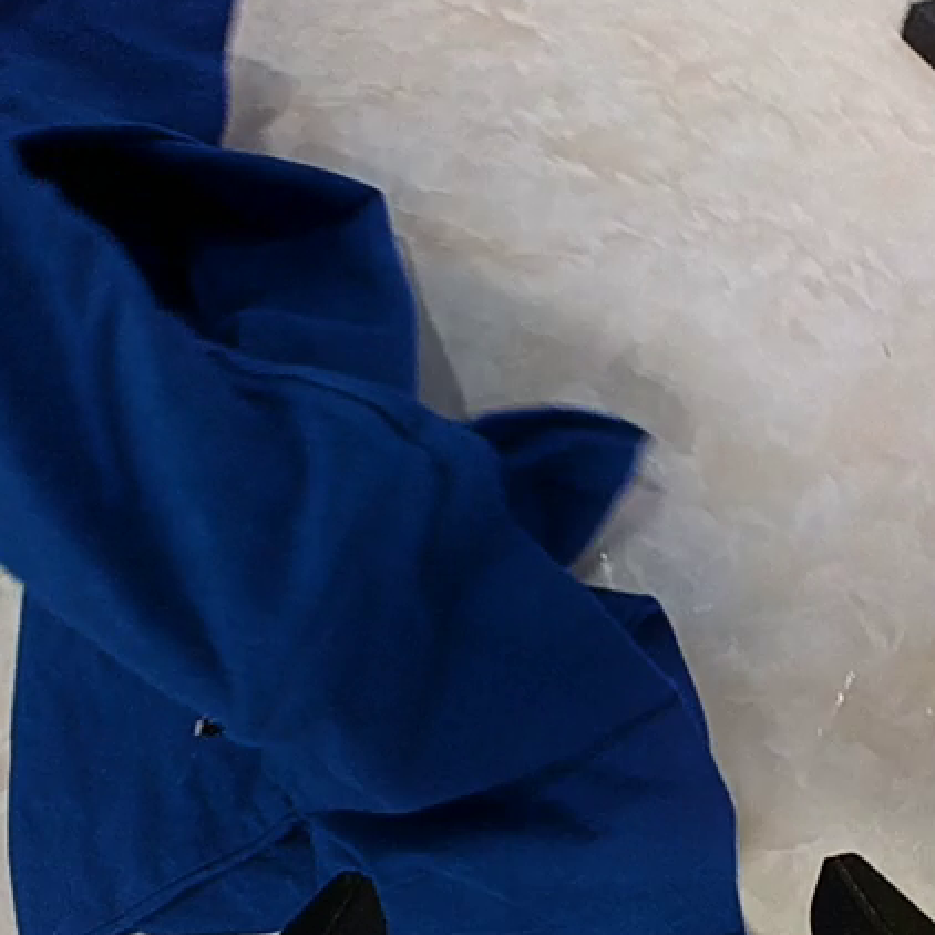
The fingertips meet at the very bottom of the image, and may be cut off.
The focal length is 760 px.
To point right at the cloth at pixel (140, 333), I need to shift 7.7cm left and 6.8cm up.
